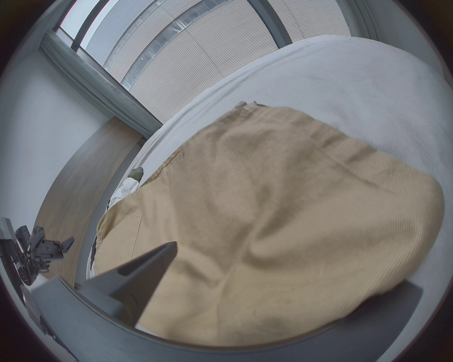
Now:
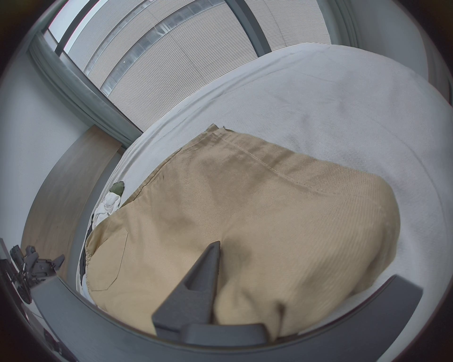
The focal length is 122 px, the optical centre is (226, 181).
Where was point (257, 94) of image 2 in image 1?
[286, 76]
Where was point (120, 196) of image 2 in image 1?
[138, 181]
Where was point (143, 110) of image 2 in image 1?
[163, 103]
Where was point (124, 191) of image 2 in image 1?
[142, 176]
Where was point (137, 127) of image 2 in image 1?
[158, 120]
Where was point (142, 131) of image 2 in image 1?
[163, 123]
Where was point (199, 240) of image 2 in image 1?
[232, 216]
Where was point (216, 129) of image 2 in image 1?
[246, 105]
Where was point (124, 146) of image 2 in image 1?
[145, 138]
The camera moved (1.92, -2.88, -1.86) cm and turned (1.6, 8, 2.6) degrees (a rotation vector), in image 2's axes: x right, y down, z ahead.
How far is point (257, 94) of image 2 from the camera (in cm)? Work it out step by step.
Match in image 1: (286, 76)
Lens distortion: too large to triangulate
Estimated depth ≈ 22.3 cm
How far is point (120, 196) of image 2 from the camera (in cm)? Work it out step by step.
Match in image 1: (138, 181)
Lens distortion: too large to triangulate
Estimated depth ≈ 35.2 cm
